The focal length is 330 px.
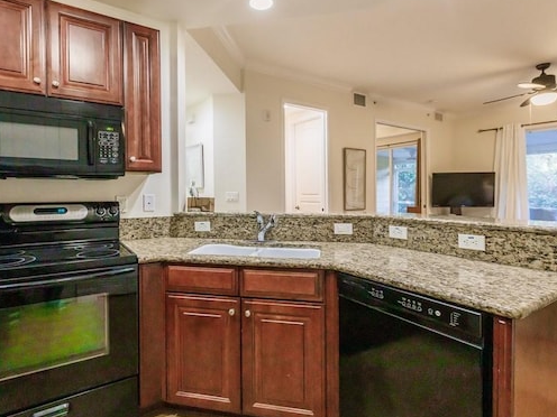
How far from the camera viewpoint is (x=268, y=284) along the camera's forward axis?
1.65 metres

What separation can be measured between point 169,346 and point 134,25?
1892 mm

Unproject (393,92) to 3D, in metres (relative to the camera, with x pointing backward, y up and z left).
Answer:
(-5.04, 1.74, -1.70)

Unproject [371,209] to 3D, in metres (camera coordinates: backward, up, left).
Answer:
(-5.16, 0.00, -1.39)

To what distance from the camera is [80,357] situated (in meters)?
1.51

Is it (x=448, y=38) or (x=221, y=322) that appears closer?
(x=221, y=322)

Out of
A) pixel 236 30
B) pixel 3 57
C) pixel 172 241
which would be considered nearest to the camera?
pixel 3 57

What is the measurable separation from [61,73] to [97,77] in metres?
0.18

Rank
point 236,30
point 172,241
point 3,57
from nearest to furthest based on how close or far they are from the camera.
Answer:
point 3,57 → point 172,241 → point 236,30

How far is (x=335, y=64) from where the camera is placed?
3.84 m

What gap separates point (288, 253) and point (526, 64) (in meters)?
3.90

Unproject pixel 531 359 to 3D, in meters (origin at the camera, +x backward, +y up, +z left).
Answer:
(-1.17, -0.49, -0.82)

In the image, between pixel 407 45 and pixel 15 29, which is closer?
pixel 15 29

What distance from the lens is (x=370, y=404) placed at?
1466mm

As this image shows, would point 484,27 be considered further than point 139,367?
Yes

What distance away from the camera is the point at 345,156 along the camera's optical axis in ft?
15.2

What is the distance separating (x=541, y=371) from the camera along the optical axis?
123 centimetres

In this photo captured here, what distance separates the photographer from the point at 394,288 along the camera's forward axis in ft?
4.41

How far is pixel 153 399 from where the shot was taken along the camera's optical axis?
5.67ft

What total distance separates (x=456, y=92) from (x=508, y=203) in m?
2.15

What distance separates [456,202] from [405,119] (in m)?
1.71

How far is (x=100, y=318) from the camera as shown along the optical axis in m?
1.55

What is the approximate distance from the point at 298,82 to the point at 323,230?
259 centimetres
